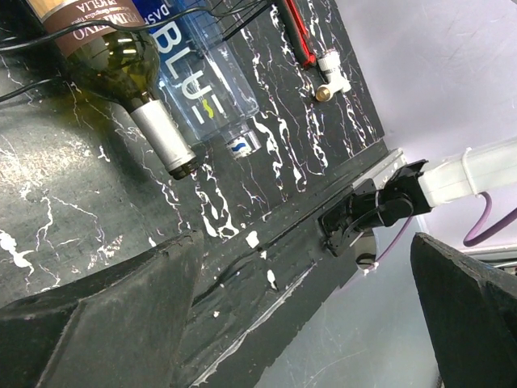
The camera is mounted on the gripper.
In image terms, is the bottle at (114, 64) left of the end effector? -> yes
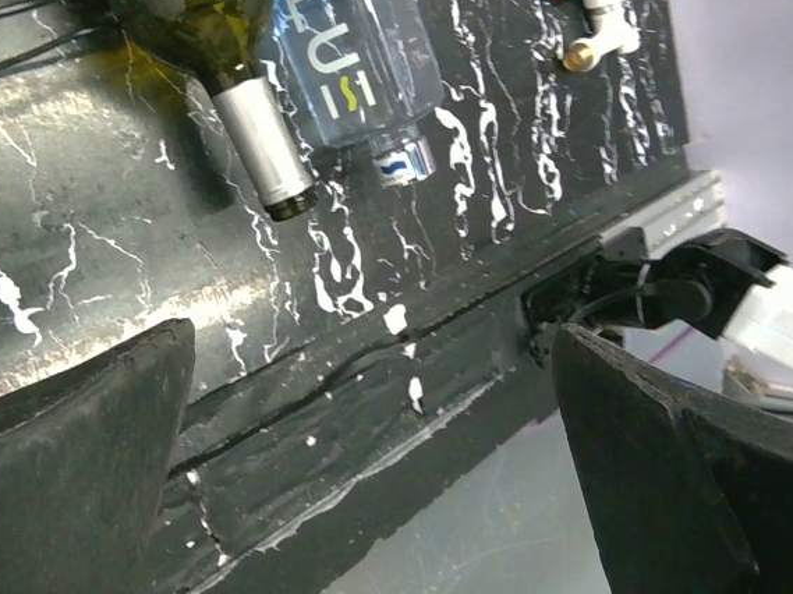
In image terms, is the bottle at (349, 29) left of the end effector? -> yes
